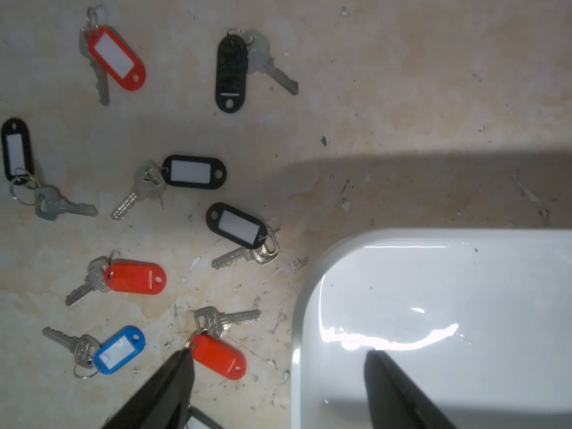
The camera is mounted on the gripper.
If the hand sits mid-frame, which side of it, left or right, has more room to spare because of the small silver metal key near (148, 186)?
right
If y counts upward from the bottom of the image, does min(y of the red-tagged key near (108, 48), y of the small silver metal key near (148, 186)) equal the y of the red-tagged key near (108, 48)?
no
